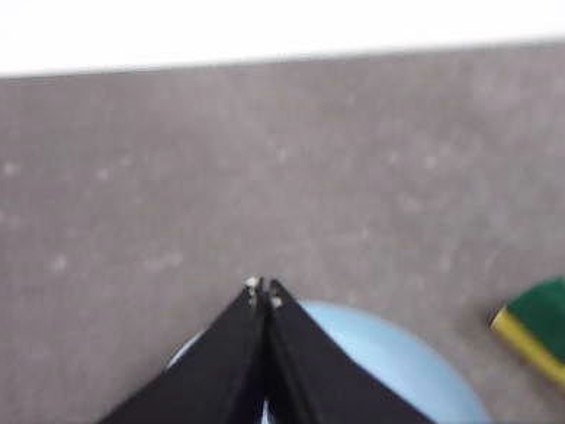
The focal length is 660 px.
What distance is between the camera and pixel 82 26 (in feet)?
2.404

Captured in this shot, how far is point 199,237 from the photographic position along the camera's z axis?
549 mm

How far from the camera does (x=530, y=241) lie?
610 millimetres

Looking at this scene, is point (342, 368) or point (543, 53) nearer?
point (342, 368)

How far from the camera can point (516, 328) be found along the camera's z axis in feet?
1.613

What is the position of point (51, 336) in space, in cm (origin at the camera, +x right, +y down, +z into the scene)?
(-15.3, 8.2, 44.1)

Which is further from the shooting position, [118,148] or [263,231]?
[118,148]

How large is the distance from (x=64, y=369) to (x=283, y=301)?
1.118 feet

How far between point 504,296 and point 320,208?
0.173 m

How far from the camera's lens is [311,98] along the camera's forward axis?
79.5 cm

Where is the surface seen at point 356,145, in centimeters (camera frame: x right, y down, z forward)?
(8.0, -7.2, 71.1)

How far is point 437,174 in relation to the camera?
0.684 m

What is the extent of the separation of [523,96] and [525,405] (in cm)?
53.9

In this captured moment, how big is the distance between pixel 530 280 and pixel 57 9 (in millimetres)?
555

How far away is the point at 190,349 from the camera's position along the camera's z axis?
0.333 feet

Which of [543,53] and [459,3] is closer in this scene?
[459,3]

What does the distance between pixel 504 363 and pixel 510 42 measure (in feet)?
2.290

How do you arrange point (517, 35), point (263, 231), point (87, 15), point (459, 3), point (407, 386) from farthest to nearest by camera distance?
1. point (517, 35)
2. point (459, 3)
3. point (87, 15)
4. point (263, 231)
5. point (407, 386)

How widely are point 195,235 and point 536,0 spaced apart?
2.383 ft

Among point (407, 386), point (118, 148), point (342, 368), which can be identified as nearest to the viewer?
point (342, 368)

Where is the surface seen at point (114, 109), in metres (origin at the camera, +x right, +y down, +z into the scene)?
(-0.183, -0.112, 0.708)

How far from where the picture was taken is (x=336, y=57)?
90.8 cm

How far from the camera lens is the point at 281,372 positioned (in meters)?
0.101
